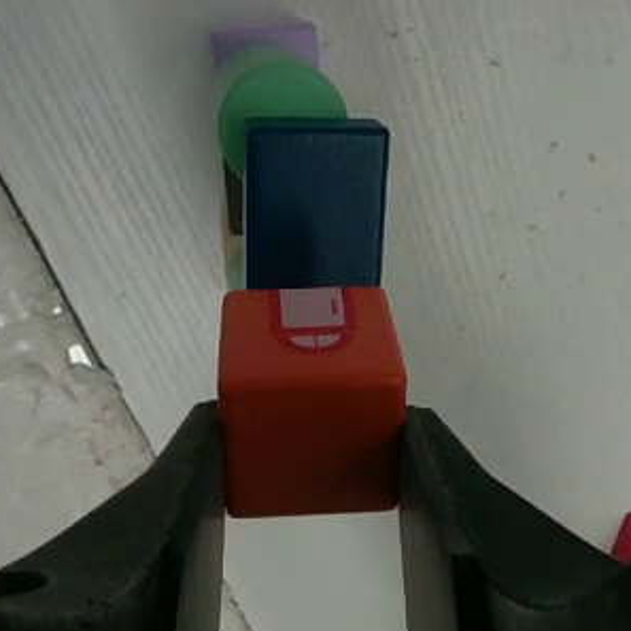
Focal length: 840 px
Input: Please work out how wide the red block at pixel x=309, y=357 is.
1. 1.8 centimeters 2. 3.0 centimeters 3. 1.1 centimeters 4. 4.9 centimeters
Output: 2.
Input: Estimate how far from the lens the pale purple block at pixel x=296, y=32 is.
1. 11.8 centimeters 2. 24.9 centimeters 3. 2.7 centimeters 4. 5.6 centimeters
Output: 2.
